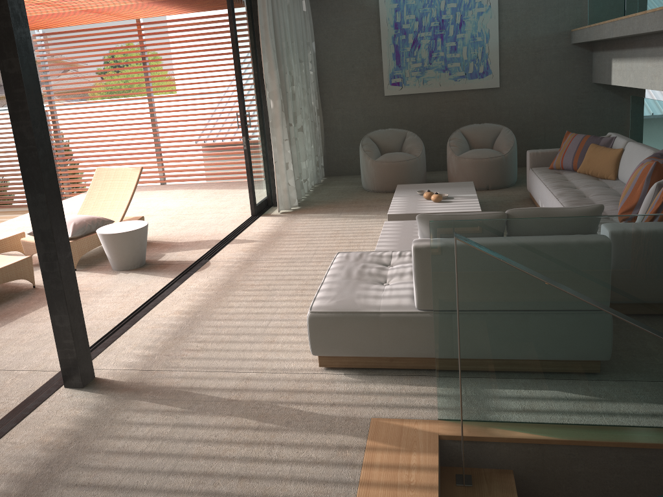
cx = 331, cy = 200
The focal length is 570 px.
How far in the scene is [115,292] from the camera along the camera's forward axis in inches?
192

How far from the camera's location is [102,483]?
2.48m

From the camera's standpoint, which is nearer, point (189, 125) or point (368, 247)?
point (368, 247)

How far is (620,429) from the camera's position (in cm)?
255

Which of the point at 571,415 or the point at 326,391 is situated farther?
the point at 326,391

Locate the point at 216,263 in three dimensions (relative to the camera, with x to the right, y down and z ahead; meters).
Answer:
(-1.08, 0.59, 5.36)

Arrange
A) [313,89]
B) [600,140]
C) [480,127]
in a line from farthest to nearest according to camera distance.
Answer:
[313,89] > [480,127] > [600,140]

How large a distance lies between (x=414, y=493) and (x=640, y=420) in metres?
1.10

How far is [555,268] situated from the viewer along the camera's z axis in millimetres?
2455

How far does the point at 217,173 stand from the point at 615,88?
6.35 m

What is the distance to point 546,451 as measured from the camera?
2539mm

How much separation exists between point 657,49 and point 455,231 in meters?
4.62

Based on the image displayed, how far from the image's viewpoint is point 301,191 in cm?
789

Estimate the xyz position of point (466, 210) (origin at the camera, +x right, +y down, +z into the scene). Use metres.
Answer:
(1.30, 0.10, 5.52)

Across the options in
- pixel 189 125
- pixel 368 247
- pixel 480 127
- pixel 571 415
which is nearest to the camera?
pixel 571 415

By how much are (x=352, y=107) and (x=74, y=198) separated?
477 cm

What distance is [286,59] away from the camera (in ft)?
23.6

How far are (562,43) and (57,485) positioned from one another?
815 cm

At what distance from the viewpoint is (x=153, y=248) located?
611 cm

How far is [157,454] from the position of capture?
2639 millimetres

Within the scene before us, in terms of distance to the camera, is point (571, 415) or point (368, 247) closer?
point (571, 415)

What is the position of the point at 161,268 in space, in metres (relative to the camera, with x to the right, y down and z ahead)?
(-1.60, 0.64, 5.39)

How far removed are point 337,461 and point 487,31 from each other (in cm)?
729
